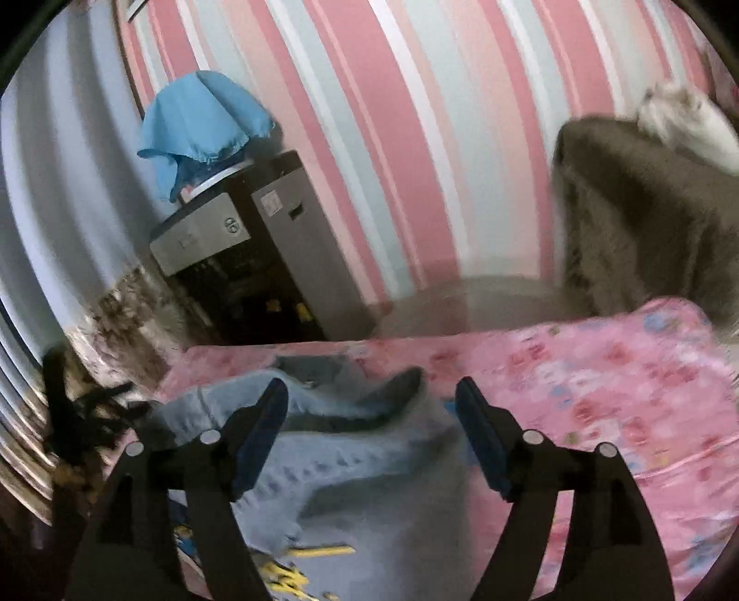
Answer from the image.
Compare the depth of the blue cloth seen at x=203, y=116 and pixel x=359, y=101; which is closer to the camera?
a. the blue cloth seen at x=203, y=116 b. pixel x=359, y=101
a
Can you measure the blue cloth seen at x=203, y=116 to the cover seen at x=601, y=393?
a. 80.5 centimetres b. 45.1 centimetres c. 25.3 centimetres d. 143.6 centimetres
a
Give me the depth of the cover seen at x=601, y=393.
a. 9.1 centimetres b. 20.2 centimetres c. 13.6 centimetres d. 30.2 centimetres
b
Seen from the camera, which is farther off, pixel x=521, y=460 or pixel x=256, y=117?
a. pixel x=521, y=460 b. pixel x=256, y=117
b
